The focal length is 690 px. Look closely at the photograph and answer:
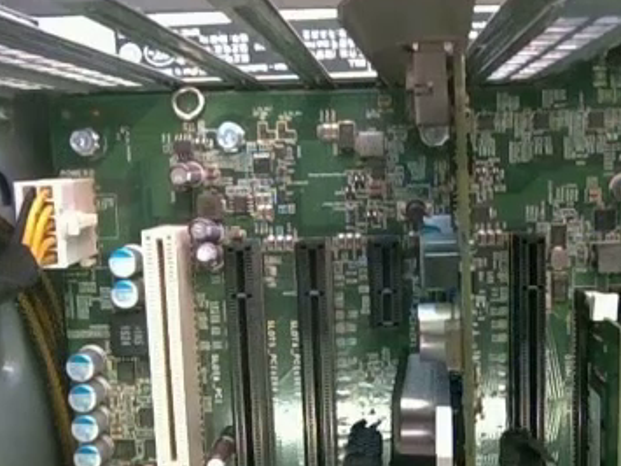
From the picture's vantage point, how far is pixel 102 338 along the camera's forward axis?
0.212 metres

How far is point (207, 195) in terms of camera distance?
0.204 m

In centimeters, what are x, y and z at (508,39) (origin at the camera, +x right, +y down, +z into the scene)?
(3.5, -3.5, 12.0)

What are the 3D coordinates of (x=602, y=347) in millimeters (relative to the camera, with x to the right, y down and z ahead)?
(79, 31, 178)

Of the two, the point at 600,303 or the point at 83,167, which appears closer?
the point at 600,303

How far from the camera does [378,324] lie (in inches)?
7.90

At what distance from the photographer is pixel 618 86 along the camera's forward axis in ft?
0.614

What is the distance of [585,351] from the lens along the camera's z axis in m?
0.192

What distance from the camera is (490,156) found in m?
0.194

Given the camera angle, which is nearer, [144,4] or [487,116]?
[144,4]

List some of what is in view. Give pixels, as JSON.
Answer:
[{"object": "gpu", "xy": [436, 388]}]

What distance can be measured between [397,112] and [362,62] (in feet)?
0.076

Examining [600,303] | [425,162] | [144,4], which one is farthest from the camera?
[425,162]

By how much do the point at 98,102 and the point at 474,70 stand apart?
10.7 cm

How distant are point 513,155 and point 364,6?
10.8cm

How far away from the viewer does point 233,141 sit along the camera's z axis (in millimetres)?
203

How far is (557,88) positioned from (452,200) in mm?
44

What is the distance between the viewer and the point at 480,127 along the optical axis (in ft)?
0.634
